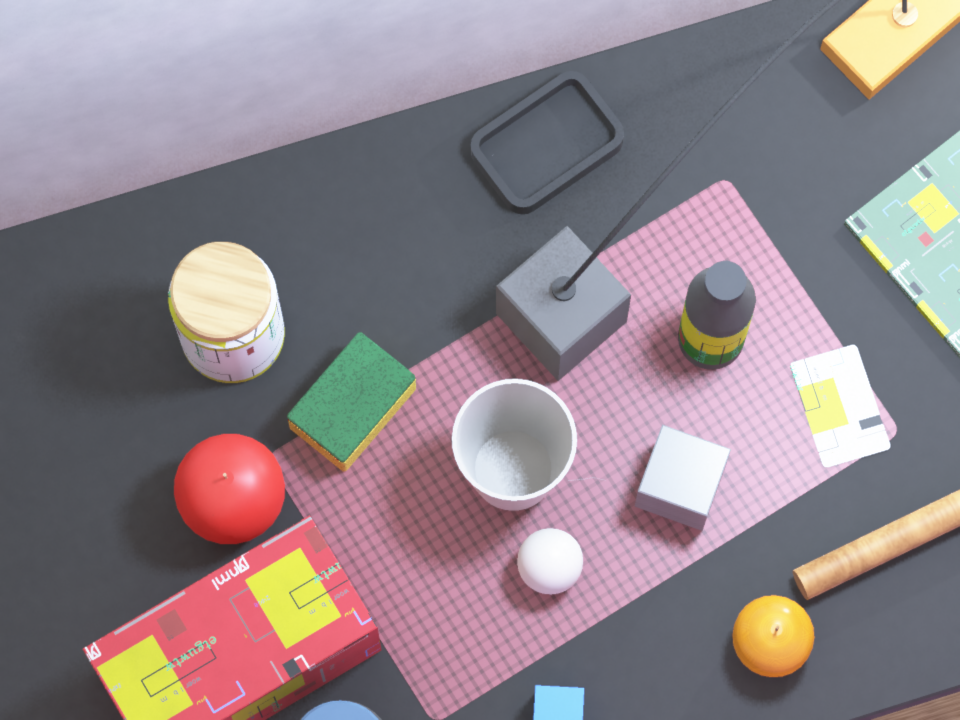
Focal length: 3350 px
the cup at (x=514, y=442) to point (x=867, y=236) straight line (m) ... 0.32
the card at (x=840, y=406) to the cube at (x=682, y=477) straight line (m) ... 0.15
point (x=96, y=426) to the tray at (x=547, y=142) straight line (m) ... 0.41
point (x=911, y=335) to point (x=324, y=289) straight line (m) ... 0.45
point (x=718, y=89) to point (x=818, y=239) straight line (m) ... 0.14
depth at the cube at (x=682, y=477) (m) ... 2.50
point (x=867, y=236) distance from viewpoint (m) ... 2.59
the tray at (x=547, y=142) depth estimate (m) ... 2.62
